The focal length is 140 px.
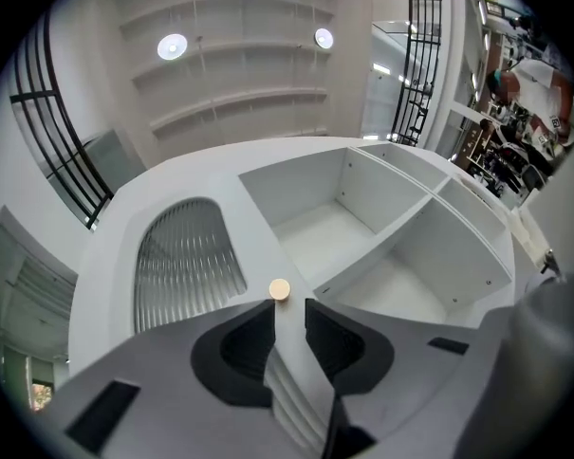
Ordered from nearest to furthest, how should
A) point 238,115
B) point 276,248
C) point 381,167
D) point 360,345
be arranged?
point 360,345 < point 276,248 < point 381,167 < point 238,115

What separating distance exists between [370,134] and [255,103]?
13.277 ft

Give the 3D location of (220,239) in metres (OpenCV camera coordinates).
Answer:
(-0.097, 0.014, 0.199)

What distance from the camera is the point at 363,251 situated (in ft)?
0.595

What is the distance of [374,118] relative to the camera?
380.6 centimetres

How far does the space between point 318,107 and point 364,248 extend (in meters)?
5.436

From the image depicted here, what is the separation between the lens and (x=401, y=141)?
3.013 metres

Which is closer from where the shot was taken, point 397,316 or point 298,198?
point 397,316

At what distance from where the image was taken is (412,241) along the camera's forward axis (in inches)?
14.02

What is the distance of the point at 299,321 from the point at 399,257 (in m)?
0.479

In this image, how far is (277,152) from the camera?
1.039 metres

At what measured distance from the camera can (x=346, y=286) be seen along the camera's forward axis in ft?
1.220

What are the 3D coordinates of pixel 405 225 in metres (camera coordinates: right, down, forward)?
(0.231, -0.009, 0.232)

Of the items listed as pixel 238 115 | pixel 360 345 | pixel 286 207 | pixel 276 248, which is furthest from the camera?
pixel 238 115

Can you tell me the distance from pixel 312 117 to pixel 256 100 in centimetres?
189.7

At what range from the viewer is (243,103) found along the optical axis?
297.9 centimetres

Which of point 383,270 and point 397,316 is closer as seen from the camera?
point 397,316

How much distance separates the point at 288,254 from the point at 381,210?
344mm

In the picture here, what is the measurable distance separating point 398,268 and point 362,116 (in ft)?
16.996

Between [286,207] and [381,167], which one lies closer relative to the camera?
[381,167]

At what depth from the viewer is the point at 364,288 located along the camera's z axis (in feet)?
1.205

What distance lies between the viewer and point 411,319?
0.290 metres

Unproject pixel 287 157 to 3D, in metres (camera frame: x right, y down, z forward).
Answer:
(0.002, -0.204, 0.385)
